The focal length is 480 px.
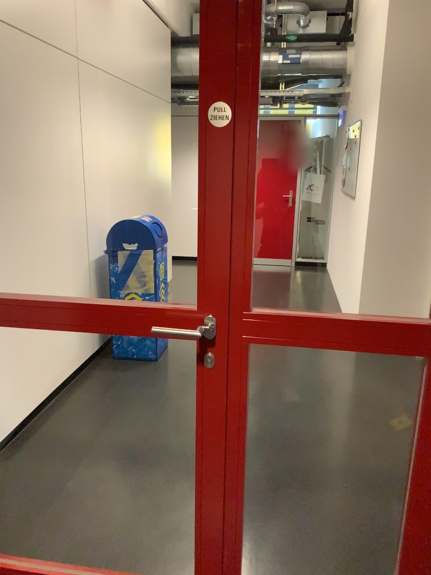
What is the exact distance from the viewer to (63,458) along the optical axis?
247 centimetres

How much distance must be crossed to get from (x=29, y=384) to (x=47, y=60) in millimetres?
1863

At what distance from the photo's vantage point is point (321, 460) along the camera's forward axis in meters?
2.52

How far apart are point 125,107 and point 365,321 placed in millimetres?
3518

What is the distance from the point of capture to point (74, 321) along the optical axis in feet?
4.65

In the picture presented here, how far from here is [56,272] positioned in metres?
3.01

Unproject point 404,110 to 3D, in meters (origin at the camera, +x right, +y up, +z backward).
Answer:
(1.39, 1.30, -3.56)

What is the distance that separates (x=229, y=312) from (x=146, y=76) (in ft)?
13.6

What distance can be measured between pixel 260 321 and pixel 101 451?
1.61 m

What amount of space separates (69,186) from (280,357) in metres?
1.98

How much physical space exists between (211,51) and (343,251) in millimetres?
3445

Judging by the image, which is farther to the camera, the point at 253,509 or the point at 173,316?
the point at 253,509

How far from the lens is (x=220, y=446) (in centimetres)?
144

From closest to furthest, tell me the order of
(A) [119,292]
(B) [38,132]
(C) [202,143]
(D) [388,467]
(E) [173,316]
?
(C) [202,143] < (E) [173,316] < (D) [388,467] < (B) [38,132] < (A) [119,292]

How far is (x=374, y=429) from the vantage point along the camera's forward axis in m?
2.80

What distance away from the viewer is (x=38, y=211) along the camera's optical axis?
273cm

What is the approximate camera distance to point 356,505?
218cm

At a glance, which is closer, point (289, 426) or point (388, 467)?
point (388, 467)

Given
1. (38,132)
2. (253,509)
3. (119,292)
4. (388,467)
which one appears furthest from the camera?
(119,292)

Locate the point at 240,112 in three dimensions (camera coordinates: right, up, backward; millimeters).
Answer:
(59, 431, -1190)

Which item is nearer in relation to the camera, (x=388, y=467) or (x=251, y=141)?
(x=251, y=141)

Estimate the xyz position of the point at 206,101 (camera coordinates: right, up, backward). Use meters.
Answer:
(-0.02, 0.46, -1.20)

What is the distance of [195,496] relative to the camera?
1.52m
